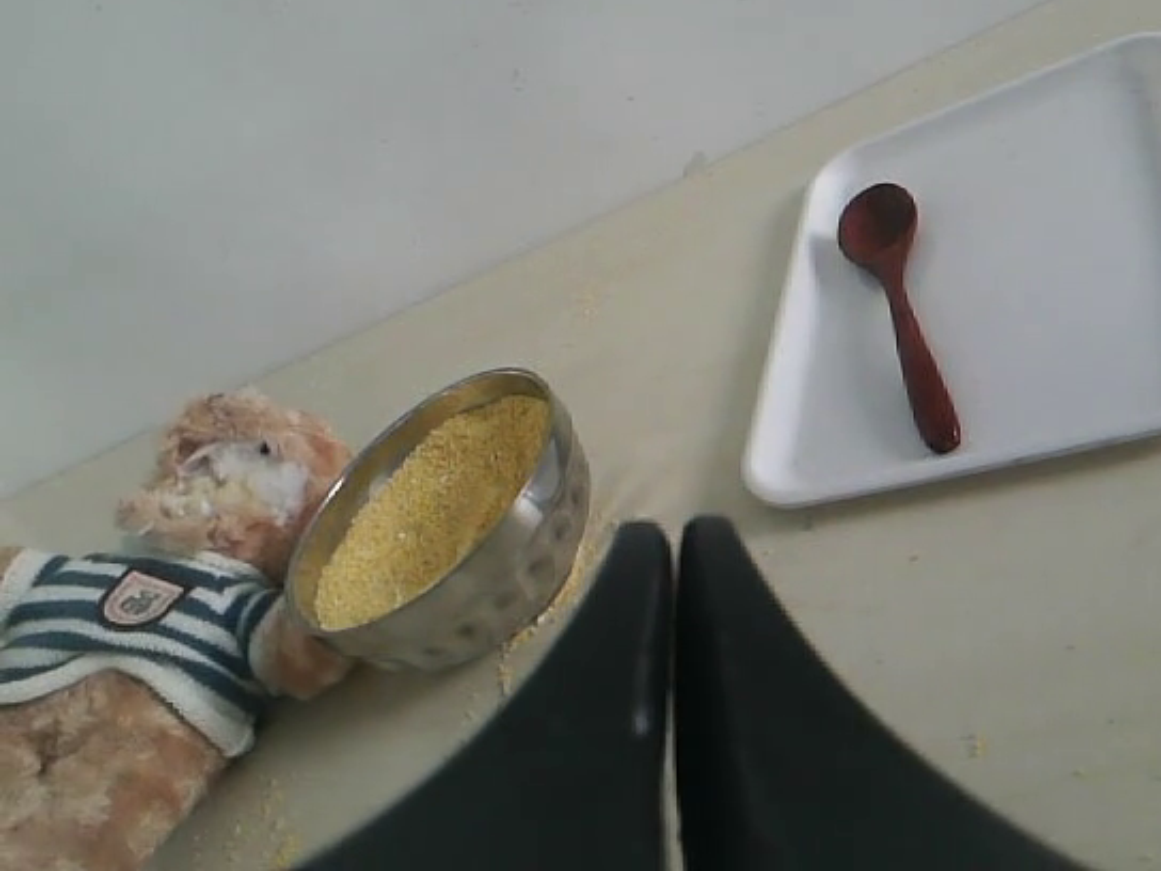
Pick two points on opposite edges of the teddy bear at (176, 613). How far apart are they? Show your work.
Actual span: about 19.0 cm
Endpoints: (176, 419), (176, 825)
Span in pixels = 825 - 419 = 406 px
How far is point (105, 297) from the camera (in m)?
0.850
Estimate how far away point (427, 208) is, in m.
0.764
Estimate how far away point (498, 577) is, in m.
0.396
